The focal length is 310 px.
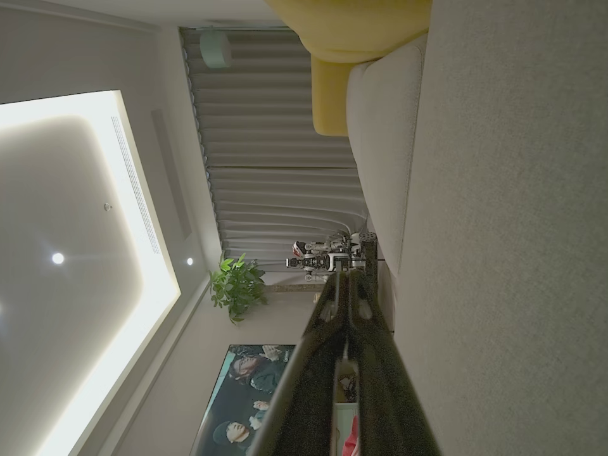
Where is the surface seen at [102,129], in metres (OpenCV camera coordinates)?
(-1.768, -0.864, 3.041)

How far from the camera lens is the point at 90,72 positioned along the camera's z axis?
2815 millimetres

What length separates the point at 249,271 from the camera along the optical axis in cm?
398.9

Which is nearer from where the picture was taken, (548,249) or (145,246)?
(548,249)

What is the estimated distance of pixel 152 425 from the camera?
2.742 m

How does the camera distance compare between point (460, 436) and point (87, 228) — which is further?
point (87, 228)

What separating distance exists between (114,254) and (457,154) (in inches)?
141.33

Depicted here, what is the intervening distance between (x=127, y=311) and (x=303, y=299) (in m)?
1.902

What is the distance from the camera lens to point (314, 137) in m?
3.882

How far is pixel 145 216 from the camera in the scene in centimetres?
354.2

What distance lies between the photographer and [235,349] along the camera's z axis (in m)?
3.354

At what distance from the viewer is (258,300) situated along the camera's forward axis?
4.061 metres

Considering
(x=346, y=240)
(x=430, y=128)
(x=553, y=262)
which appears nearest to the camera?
(x=553, y=262)

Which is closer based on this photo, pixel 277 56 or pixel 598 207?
pixel 598 207

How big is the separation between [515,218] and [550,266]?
3.9 cm

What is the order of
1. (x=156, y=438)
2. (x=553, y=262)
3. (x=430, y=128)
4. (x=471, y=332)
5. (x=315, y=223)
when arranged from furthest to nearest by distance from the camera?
(x=315, y=223), (x=156, y=438), (x=430, y=128), (x=471, y=332), (x=553, y=262)

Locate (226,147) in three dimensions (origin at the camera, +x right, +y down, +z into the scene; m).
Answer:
(-0.940, -0.984, 4.095)

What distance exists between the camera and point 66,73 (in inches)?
101.17

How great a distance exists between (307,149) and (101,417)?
3.352 meters

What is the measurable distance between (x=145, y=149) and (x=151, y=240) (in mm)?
973

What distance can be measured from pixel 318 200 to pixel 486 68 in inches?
157.81

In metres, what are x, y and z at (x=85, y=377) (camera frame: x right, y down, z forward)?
(-1.898, 1.299, 2.811)

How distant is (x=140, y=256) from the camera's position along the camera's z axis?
3.618 meters
